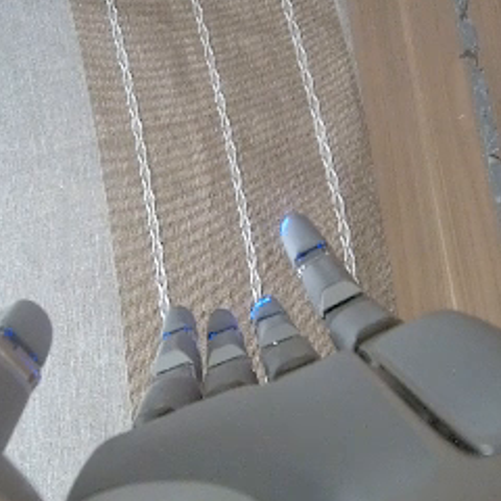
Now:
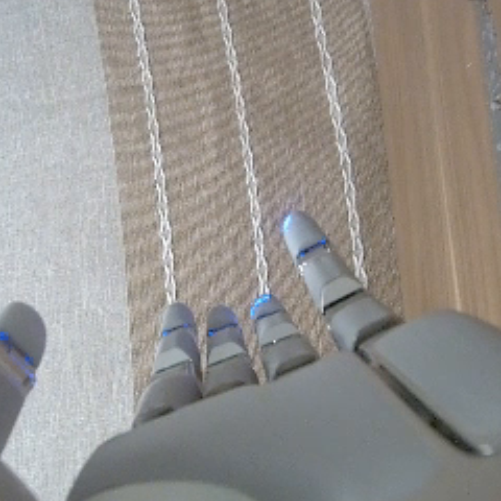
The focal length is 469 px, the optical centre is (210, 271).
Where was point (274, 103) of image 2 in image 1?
[264, 147]
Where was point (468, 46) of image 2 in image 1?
[460, 99]
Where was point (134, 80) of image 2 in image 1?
[124, 127]
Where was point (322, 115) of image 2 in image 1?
[312, 156]
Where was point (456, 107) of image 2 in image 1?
[450, 156]
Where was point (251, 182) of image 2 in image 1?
[245, 226]
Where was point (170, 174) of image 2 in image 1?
[163, 220]
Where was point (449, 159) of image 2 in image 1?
[446, 206]
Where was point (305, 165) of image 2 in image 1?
[299, 207]
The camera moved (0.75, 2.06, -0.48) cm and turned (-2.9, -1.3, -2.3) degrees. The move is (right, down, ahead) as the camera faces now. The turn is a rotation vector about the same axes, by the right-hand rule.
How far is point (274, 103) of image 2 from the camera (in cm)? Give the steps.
Same point in image 1: (264, 147)
Lens distortion: small, but non-square pixels can throw off triangulation
Depth by eye: about 52.8 cm
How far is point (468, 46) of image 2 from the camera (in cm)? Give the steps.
Same point in image 1: (460, 99)
Lens distortion: small, but non-square pixels can throw off triangulation
Depth by eye: about 28.3 cm
